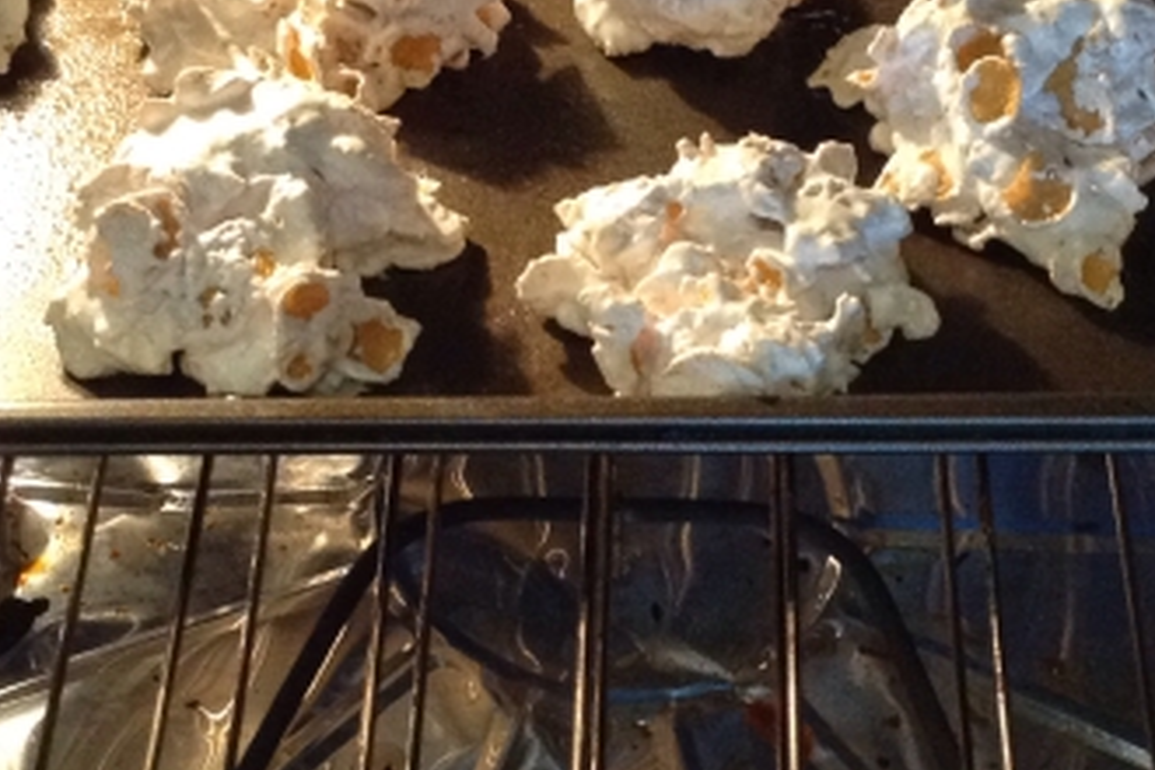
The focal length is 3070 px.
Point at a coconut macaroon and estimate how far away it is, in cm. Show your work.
Location: (733, 274)
Opposite edges: (519, 281), (904, 267)
Apparent size = sqrt((904 - 519)^2 + (281 - 267)^2) = 385 px
Real size: about 7.5 cm
Depth = focal length * real size / apparent size = 3070 * 7.5 / 385 = 59.8 cm
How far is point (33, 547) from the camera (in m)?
0.690
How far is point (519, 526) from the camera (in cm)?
69.3
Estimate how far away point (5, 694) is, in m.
0.660
